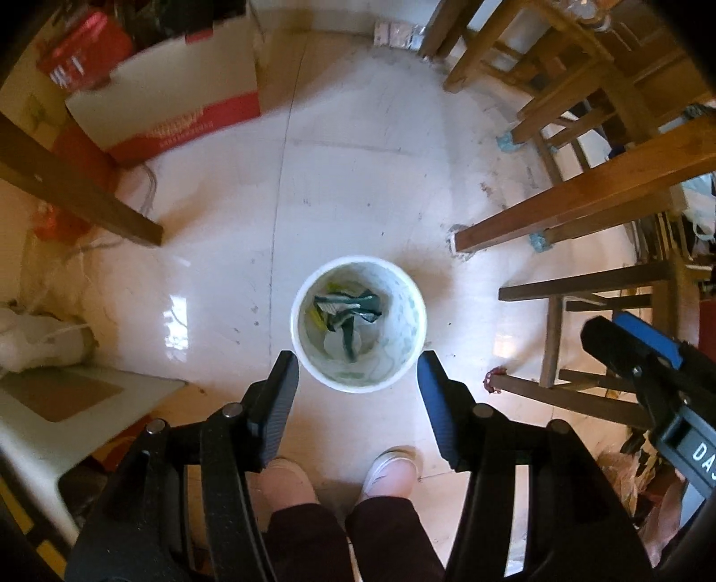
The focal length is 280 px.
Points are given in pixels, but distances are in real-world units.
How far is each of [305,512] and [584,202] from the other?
2.132 feet

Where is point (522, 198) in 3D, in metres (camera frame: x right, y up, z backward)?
(0.462, 0.253, -0.644)

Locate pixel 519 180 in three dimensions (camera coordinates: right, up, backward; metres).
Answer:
(0.462, 0.311, -0.649)

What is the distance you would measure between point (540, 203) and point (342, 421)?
522mm

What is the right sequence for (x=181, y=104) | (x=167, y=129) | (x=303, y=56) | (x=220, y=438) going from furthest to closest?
(x=303, y=56)
(x=167, y=129)
(x=181, y=104)
(x=220, y=438)

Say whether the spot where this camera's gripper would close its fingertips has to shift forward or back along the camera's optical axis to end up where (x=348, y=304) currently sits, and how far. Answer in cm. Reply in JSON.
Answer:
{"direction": "forward", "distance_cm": 35.5}

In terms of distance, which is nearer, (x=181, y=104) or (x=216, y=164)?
(x=181, y=104)

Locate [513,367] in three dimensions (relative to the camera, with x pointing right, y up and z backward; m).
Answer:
(0.389, -0.197, -0.594)

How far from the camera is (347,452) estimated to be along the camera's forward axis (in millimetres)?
500

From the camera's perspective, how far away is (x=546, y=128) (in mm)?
679

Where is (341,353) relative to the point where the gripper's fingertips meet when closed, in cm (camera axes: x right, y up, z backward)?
(-2.9, -7.6, -33.5)

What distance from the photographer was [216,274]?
482 millimetres

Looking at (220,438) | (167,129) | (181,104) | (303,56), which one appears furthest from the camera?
(303,56)

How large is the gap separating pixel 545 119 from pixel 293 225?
0.661 m

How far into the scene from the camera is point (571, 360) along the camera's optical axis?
64.9cm

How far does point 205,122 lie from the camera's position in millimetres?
449

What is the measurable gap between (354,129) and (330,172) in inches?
5.34

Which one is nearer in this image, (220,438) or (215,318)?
(220,438)

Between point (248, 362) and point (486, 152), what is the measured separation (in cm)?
77.9

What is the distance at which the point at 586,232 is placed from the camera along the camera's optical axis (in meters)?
0.464

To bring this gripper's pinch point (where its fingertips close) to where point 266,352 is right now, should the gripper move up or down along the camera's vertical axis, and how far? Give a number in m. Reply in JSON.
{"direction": "down", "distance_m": 0.085}

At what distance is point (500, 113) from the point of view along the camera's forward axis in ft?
2.191

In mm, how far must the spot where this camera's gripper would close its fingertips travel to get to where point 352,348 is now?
362

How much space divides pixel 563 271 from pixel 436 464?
2.131ft

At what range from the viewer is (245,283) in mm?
492

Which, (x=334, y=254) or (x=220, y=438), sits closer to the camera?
(x=220, y=438)

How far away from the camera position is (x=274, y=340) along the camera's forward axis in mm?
494
